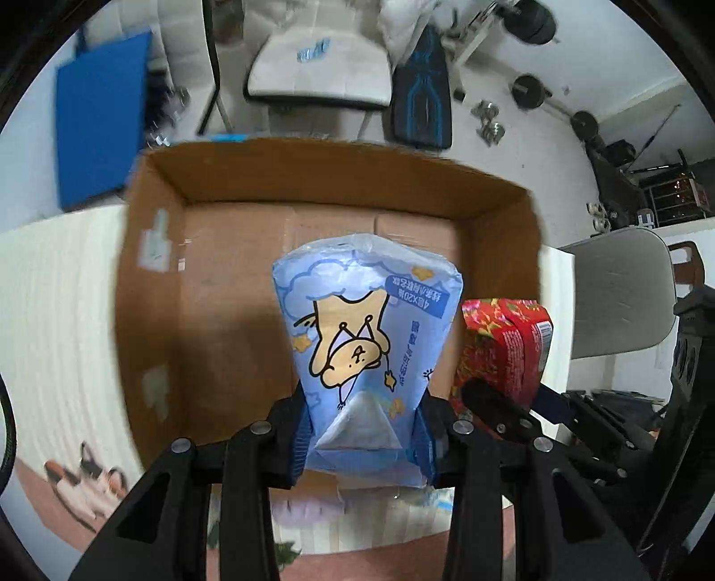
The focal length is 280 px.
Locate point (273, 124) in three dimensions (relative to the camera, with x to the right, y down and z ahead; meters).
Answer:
(-0.349, -0.723, 0.931)

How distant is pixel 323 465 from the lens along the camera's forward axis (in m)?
0.095

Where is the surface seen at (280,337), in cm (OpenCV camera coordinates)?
(-7.0, 3.3, 24.1)

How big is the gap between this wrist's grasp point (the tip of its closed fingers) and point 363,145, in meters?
0.147

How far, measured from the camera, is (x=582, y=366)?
4.208ft

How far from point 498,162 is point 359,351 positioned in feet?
4.980

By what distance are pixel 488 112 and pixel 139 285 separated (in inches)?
63.56

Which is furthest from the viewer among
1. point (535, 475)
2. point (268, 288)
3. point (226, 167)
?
point (268, 288)

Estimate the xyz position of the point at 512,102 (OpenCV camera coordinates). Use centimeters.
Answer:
(103.2, -133.0, 127.5)

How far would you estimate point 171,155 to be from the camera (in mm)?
150

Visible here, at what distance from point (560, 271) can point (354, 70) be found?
738mm

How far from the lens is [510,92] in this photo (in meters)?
1.280

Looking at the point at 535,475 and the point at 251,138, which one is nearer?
the point at 535,475

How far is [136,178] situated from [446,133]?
3.898ft

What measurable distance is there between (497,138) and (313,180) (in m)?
1.402

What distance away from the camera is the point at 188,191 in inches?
7.98

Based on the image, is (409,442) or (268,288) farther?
(268,288)

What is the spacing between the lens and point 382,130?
1.029 metres

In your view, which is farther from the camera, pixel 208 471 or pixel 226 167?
pixel 226 167

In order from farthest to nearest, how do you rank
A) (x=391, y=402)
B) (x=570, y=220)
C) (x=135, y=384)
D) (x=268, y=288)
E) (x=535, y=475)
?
(x=570, y=220) → (x=268, y=288) → (x=135, y=384) → (x=391, y=402) → (x=535, y=475)

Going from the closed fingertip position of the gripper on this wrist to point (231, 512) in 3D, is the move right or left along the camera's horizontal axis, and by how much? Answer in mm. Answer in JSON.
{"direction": "left", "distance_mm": 28}

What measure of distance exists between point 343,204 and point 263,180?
0.081 metres

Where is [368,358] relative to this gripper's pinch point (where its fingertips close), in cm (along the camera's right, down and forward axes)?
(0.3, -1.6, -4.2)

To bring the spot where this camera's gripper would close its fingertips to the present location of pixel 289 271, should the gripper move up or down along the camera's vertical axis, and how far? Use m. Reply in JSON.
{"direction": "up", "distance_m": 0.043}

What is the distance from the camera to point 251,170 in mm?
191

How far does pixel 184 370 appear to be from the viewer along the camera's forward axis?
0.218m

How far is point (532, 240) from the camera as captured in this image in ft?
0.686
